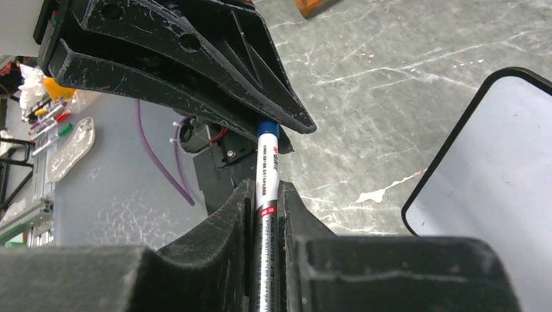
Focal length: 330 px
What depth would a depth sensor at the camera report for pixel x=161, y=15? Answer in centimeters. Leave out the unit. 13.4
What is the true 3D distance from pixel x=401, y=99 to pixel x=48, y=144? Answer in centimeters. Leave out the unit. 81.8
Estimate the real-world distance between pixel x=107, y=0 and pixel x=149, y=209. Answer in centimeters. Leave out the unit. 52.2
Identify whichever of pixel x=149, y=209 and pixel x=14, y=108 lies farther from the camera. pixel x=14, y=108
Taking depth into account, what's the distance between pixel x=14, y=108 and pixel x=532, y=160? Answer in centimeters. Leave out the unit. 356.5
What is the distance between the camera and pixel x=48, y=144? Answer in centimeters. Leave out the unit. 81.9
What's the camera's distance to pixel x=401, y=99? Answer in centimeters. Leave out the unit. 44.7
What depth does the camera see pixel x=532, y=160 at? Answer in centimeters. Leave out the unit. 22.6
